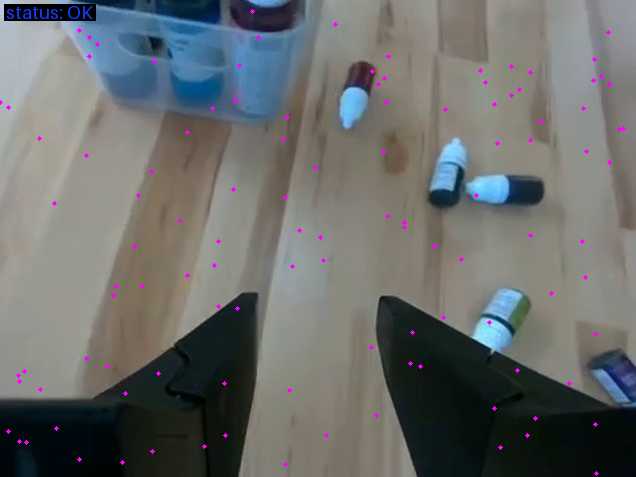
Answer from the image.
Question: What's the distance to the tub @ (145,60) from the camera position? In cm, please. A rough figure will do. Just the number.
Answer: 23

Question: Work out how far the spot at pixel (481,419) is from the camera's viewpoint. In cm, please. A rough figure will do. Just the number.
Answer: 6

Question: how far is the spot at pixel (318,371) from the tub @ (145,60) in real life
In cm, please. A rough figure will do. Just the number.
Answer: 19

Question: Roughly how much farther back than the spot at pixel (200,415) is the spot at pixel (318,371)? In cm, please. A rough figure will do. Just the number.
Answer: 17

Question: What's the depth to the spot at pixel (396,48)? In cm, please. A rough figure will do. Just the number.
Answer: 33

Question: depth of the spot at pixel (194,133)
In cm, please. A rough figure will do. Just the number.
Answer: 27

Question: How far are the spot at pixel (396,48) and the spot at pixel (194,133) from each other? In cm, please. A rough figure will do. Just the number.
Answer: 17

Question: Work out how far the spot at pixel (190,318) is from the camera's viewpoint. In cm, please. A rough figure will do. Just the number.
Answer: 23

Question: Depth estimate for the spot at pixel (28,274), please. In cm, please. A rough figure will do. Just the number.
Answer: 22

